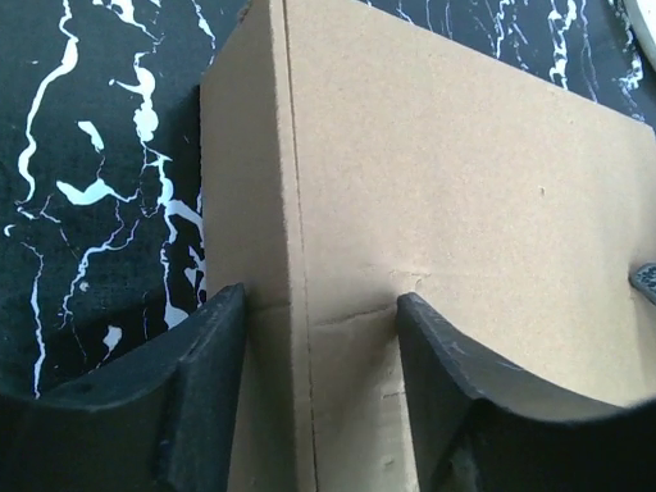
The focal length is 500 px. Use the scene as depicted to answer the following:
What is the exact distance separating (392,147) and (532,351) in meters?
0.091

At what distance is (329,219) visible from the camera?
139mm

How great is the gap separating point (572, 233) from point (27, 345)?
0.205 meters

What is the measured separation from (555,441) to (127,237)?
15.0cm

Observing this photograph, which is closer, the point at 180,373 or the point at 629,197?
the point at 180,373

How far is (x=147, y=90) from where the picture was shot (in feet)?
0.596

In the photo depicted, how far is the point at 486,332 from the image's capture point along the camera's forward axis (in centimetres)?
16.8

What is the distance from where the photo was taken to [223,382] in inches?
4.33

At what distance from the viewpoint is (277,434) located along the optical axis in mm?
126

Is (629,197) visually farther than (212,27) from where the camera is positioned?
Yes

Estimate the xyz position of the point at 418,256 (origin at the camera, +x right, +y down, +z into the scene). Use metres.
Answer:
(0.028, 0.003, 0.156)

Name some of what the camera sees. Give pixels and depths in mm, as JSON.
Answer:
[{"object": "box", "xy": [470, 185], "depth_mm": 177}]

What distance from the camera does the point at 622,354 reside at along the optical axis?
218mm

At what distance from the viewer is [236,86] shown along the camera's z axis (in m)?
0.160

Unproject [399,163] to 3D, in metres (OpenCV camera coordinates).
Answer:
(0.022, -0.026, 0.158)

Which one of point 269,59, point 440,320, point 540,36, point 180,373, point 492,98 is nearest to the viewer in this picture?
point 180,373

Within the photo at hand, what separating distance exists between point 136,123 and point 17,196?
47 millimetres

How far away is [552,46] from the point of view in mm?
368
